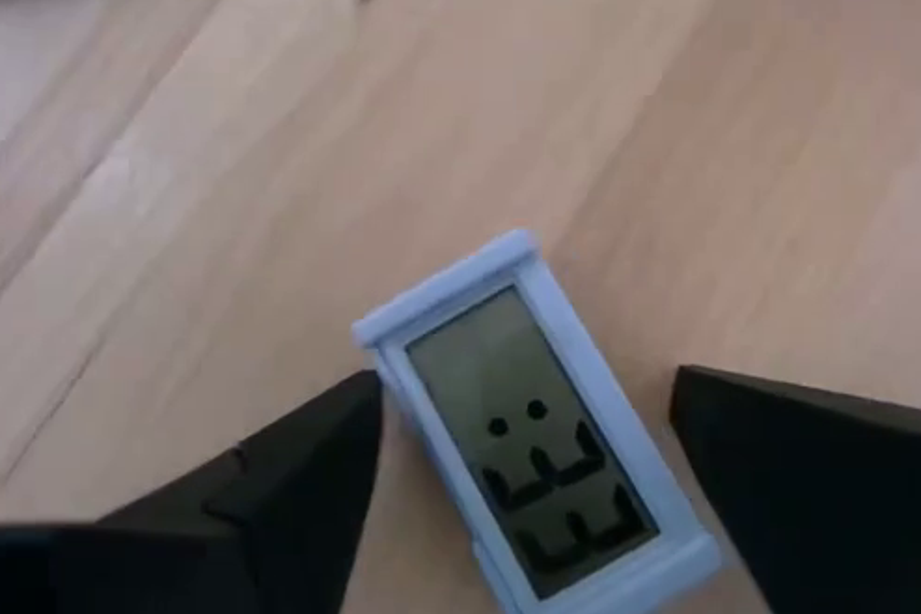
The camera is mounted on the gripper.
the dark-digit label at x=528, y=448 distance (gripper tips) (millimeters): 13
